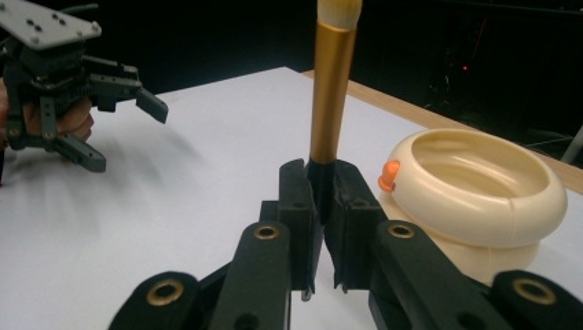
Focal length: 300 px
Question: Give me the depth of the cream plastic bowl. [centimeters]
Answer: 16 cm

